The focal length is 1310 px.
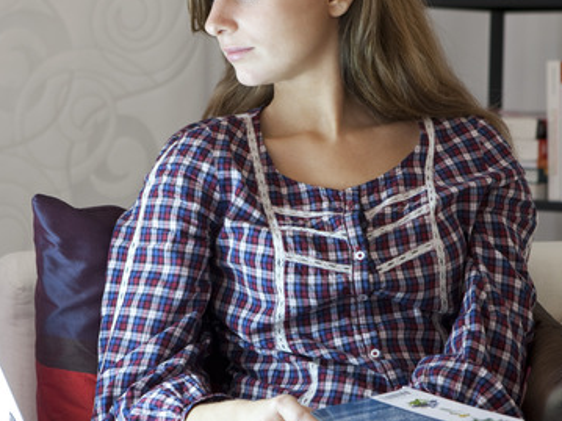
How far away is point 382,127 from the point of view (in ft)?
5.66

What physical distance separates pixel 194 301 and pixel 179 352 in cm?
6

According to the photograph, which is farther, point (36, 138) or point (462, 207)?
point (36, 138)

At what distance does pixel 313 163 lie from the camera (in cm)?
165

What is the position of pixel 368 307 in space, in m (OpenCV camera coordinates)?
(0.10, 0.12, 1.56)

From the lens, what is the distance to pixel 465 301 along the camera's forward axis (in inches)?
62.1

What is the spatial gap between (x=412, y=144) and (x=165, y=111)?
1.22 meters

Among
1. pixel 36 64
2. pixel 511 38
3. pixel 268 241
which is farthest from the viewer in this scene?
pixel 511 38

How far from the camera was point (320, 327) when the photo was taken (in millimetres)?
1548

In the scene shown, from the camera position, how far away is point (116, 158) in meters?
2.78

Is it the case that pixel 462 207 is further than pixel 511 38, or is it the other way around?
pixel 511 38

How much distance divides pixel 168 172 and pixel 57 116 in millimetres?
1177

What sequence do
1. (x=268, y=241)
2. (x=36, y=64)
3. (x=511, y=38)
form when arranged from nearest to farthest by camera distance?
1. (x=268, y=241)
2. (x=36, y=64)
3. (x=511, y=38)

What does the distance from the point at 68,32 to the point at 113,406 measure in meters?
1.36

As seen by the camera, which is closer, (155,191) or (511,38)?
(155,191)

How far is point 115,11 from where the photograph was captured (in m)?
2.75

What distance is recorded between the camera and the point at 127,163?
2790mm

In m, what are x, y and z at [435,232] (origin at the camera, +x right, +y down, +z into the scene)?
(0.19, 0.03, 1.60)

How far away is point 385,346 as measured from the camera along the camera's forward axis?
1.56m

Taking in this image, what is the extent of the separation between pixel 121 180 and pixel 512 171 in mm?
1272

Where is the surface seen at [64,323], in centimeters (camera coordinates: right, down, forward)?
(-27, 14, 161)

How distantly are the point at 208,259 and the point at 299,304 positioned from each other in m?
0.13

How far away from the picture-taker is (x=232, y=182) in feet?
5.18
